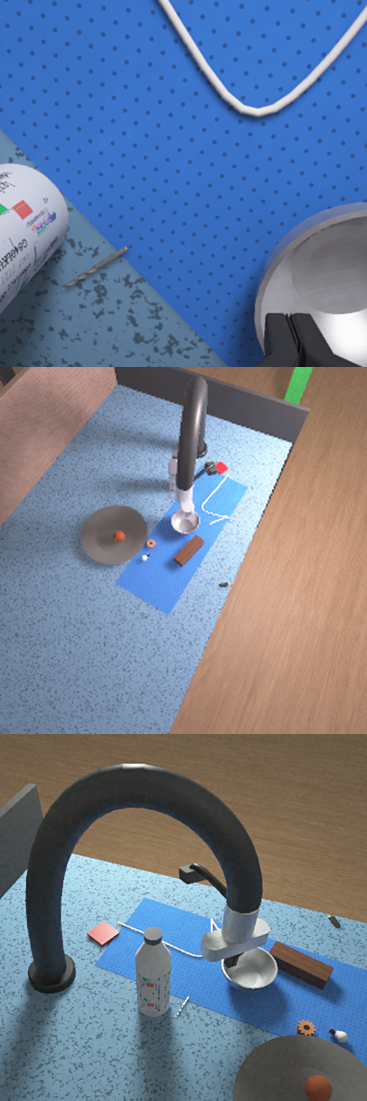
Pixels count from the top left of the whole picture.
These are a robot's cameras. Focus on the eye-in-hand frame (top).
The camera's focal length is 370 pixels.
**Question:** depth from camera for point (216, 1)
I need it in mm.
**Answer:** Looks like 179 mm.

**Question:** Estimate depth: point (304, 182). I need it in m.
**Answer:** I'd estimate 0.20 m.

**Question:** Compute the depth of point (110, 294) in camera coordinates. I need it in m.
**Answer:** I'd estimate 0.23 m.

